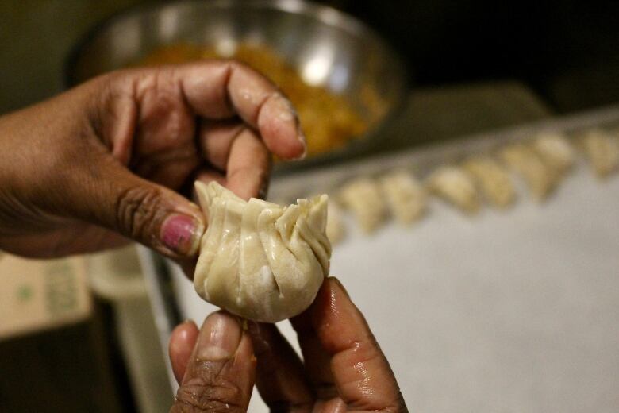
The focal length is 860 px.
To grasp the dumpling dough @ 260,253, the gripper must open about 5 cm.
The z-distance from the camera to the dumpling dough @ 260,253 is 33 cm.
